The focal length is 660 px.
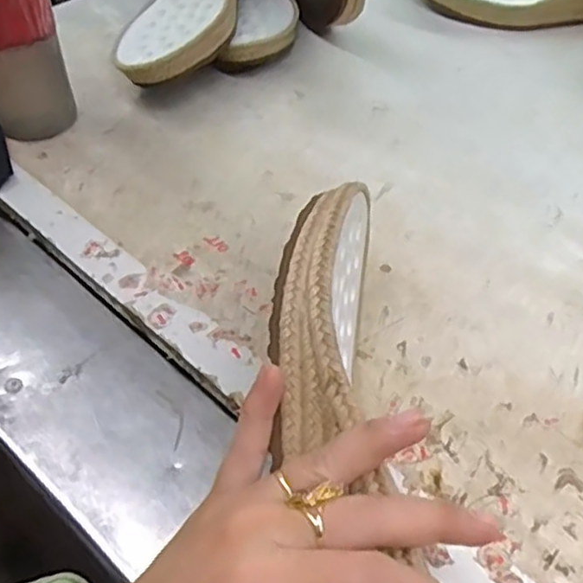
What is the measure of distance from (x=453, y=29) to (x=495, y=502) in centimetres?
45.1

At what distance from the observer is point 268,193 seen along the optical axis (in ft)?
1.449

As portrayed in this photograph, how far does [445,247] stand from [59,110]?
0.305 m

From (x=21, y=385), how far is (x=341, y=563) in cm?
22.5

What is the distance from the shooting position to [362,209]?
351 millimetres

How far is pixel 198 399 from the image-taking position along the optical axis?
1.195ft

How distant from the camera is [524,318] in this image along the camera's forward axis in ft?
1.217

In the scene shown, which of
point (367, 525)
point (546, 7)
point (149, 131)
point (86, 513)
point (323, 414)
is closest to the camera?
point (367, 525)

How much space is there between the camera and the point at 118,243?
412 mm

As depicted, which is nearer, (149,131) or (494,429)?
(494,429)

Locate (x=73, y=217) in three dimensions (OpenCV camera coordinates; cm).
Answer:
(-13.9, -4.8, 42.3)

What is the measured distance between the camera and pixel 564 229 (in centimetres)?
41.8

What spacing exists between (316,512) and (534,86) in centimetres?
42.7

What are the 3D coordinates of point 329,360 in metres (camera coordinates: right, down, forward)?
(0.015, 0.027, 0.264)

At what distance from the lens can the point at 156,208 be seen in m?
0.433

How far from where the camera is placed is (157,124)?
1.632 ft

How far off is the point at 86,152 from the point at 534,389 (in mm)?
340

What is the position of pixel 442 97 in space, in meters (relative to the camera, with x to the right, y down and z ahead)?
(0.123, -0.158, 0.522)

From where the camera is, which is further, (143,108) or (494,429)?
(143,108)

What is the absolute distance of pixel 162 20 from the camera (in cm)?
52.3

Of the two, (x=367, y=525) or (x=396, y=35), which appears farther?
(x=396, y=35)

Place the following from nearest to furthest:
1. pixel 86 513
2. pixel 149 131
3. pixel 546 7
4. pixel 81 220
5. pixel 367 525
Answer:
pixel 367 525 → pixel 86 513 → pixel 81 220 → pixel 149 131 → pixel 546 7

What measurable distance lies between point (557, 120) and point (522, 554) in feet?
1.104
